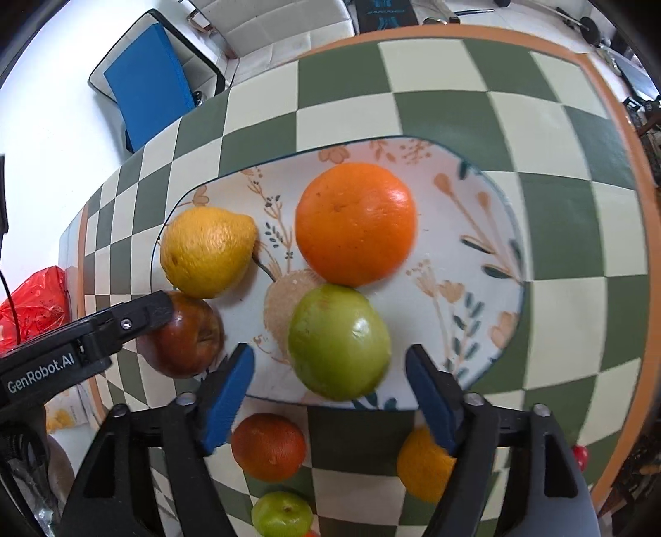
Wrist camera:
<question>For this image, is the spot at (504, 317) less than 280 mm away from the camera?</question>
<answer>yes</answer>
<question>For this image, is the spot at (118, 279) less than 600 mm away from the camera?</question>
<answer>yes</answer>
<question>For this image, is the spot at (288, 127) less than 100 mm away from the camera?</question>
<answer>no</answer>
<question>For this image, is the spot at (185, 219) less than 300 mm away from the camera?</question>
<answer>yes</answer>
